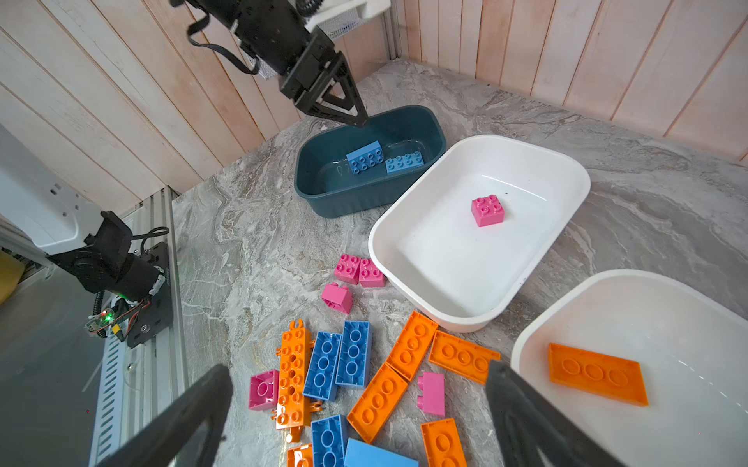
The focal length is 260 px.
Pulling the orange lego at (604, 375) to centre it in the picture: is the trailing edge its right or left side? Answer in JSON.
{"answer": "right"}
Trimming the picture from its left side, which would disappear sooner: the orange brick at (417, 336) or the orange lego at (604, 375)? Answer in JSON.
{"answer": "the orange brick"}
